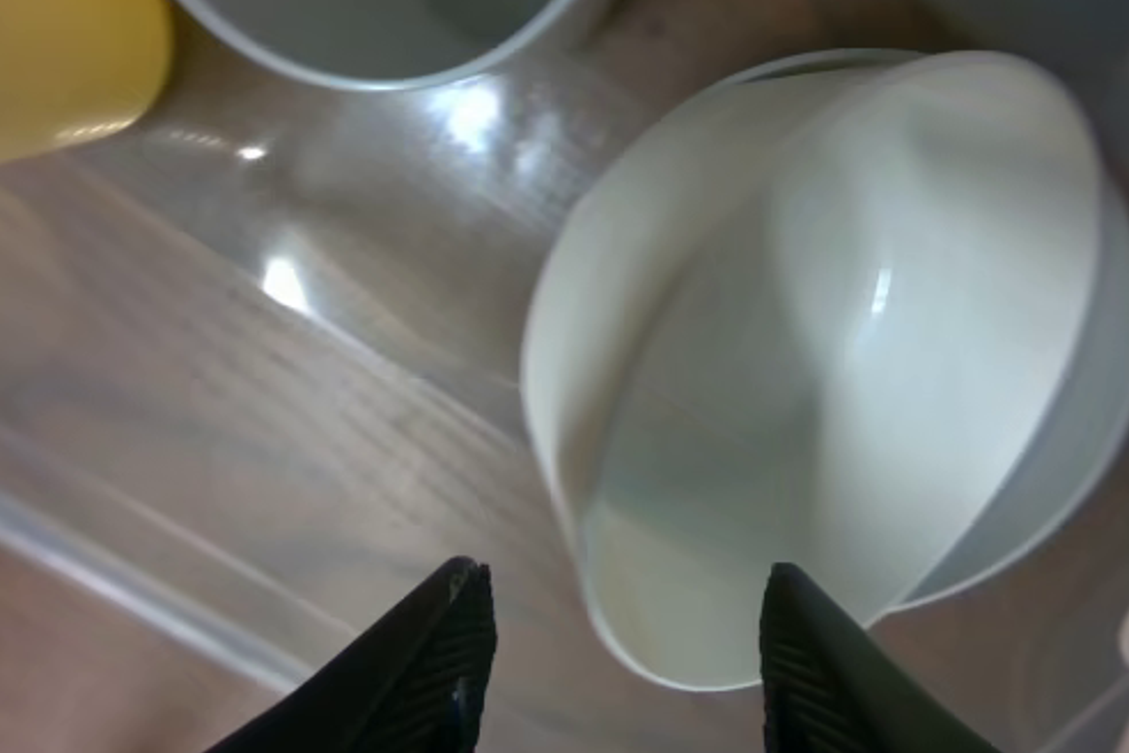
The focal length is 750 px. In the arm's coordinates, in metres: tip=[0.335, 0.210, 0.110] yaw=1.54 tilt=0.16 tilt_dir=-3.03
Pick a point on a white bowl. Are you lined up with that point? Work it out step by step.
White bowl: at (427, 33)
Where the gripper would land: (629, 353)
Offset right in the image: about -0.052 m
Offset up in the image: about 0.084 m
Image right, in the arm's axes = (cos(yaw), sin(yaw)) = (cos(1.54), sin(1.54)) = (0.031, 1.000)
Image up, in the arm's axes = (-sin(yaw), cos(yaw)) = (-1.000, 0.031)
Move = offset right * image right + offset up * image up = -0.052 * (0.031, 1.000) + 0.084 * (-1.000, 0.031) = (-0.086, -0.049) m
Goal = tip + move = (0.335, 0.210) + (-0.086, -0.049) = (0.249, 0.161) m
Length of the move = sqrt((-0.086)^2 + (-0.049)^2) = 0.099 m
Lined up (within 0.02 m)? 0.099 >= 0.02, so no
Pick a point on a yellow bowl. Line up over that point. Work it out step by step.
Yellow bowl: at (30, 19)
Where the gripper would land: (629, 353)
Offset right in the image: about -0.115 m
Offset up in the image: about 0.082 m
Image right, in the arm's axes = (cos(yaw), sin(yaw)) = (cos(1.54), sin(1.54)) = (0.031, 1.000)
Image up, in the arm's axes = (-sin(yaw), cos(yaw)) = (-1.000, 0.031)
Move = offset right * image right + offset up * image up = -0.115 * (0.031, 1.000) + 0.082 * (-1.000, 0.031) = (-0.086, -0.112) m
Goal = tip + move = (0.335, 0.210) + (-0.086, -0.112) = (0.249, 0.098) m
Length of the move = sqrt((-0.086)^2 + (-0.112)^2) = 0.141 m
Lined up before moving (within 0.02 m)? 0.141 >= 0.02, so no
